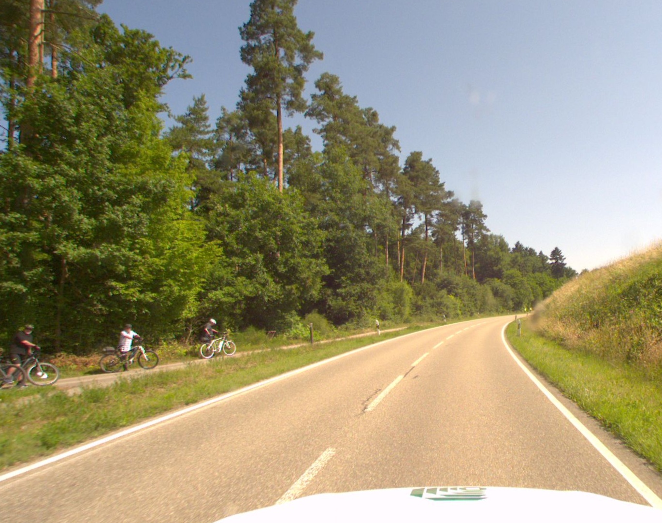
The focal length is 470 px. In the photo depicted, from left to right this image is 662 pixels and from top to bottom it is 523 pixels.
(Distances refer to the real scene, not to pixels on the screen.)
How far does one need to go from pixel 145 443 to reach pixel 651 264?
19.9m

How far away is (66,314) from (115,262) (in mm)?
3012

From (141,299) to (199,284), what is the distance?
141 inches

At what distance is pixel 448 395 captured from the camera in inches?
312

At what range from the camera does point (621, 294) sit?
14.9 meters

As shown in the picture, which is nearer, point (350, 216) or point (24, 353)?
point (24, 353)

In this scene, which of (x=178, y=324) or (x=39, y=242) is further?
(x=178, y=324)

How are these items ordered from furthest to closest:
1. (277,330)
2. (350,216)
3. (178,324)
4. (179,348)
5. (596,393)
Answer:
(350,216) > (277,330) > (178,324) > (179,348) > (596,393)

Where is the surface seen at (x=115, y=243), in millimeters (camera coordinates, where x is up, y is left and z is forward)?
(574, 8063, 21136)

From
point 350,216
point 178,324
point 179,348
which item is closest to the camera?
point 179,348

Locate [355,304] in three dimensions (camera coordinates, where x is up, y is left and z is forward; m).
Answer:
(-3.78, -2.42, 42.12)

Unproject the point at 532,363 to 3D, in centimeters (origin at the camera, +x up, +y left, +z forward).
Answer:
(-269, -541, 1162)

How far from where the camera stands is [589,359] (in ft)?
36.7

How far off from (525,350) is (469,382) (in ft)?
21.5

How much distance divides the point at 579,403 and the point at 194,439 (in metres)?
5.43

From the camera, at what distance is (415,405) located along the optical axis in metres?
7.24

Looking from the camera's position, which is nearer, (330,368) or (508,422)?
(508,422)

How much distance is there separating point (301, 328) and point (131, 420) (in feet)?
93.8

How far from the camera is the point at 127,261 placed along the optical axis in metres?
18.4

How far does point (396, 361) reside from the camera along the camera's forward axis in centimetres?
1371

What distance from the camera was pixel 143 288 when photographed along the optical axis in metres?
21.7

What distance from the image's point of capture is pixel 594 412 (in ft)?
19.2

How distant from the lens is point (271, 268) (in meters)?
31.0
